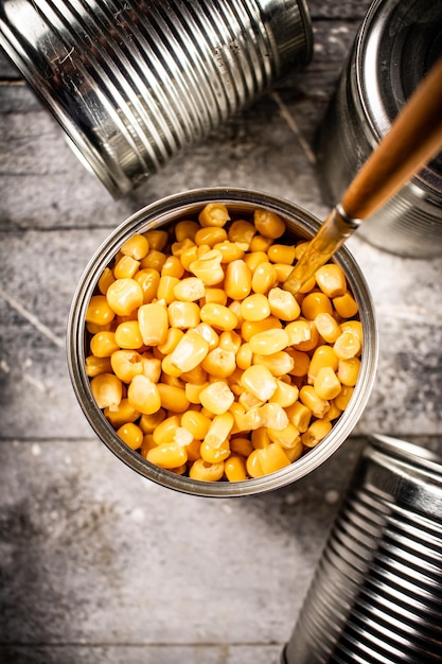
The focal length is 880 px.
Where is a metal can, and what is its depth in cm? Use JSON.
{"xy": [166, 220], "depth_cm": 22.4}
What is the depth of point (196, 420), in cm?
21.8
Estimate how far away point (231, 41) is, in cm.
22.1
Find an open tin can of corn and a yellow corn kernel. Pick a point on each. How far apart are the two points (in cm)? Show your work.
Open tin can of corn: pixel (221, 345), depth: about 22.2 cm
Yellow corn kernel: pixel (189, 351), depth: about 21.3 cm
Difference in the image plane: about 0.8 cm
Depth difference = 22.2 - 21.3 = 0.9 cm
Distance = sqrt(difference in the image plane^2 + depth difference^2) = sqrt(0.8^2 + 0.9^2) = 1.2 cm
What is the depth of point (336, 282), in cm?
21.5
